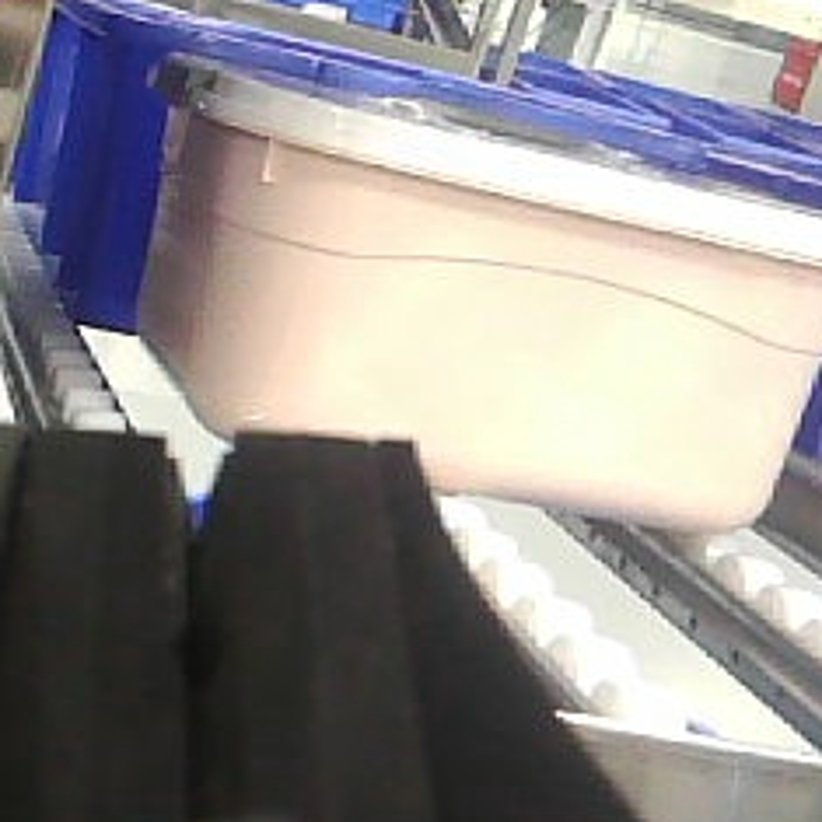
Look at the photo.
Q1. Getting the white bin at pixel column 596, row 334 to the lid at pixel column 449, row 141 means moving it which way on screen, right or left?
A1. left

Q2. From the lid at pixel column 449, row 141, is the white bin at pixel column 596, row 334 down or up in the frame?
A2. down

